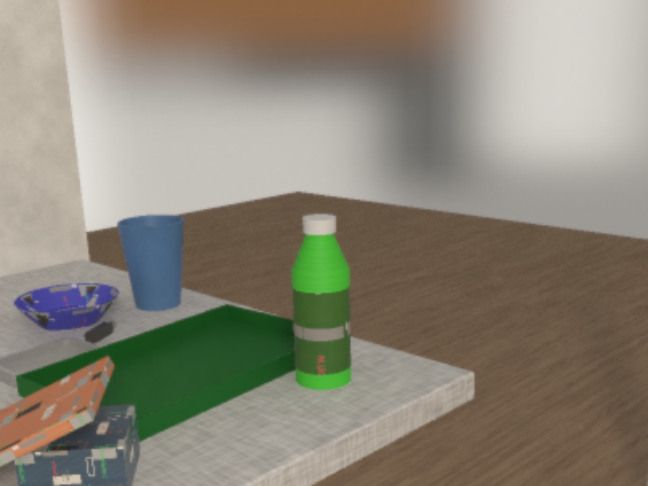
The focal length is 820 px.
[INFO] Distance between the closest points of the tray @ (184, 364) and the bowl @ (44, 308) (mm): 93
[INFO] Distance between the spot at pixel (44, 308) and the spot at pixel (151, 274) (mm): 139
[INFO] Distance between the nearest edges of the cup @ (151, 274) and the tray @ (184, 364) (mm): 87
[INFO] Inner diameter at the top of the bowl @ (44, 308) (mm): 117
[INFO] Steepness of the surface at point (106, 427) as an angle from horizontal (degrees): 0
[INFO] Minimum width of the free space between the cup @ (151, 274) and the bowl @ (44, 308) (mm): 21
